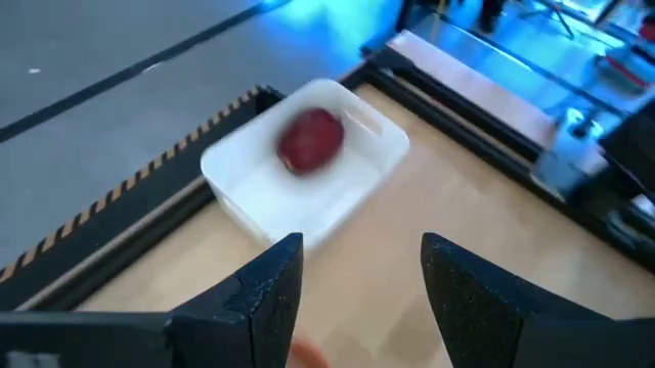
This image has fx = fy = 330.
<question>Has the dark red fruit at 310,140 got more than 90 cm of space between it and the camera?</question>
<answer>No</answer>
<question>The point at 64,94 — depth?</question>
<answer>Maybe 150.5 cm.</answer>
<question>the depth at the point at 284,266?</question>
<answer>Roughly 7.9 cm from the viewpoint.</answer>
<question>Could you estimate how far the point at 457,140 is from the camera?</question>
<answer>Its depth is about 49.4 cm.</answer>
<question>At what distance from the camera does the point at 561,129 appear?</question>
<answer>About 51.0 cm from the camera.</answer>
